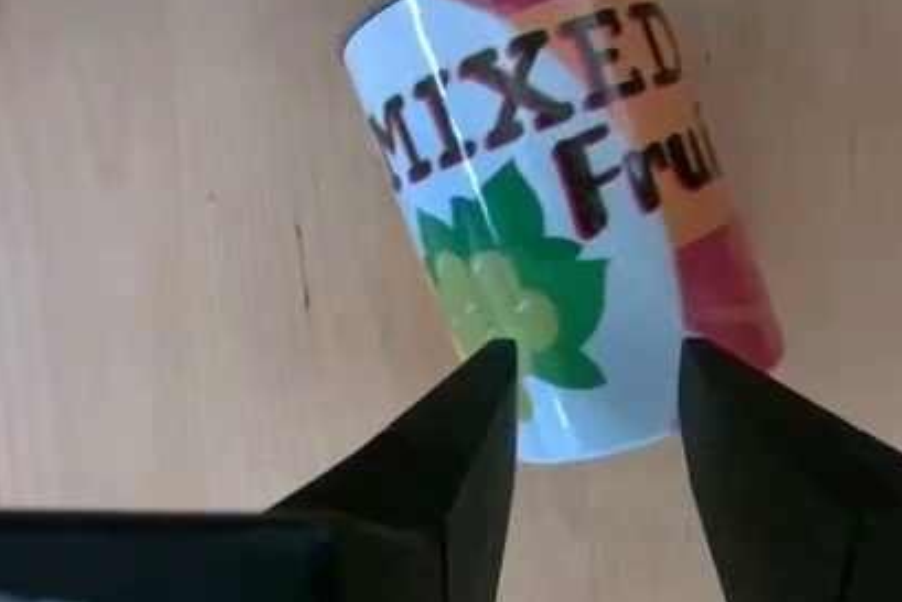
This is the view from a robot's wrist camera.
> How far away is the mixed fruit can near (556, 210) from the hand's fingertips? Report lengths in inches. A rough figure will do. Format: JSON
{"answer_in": 1}
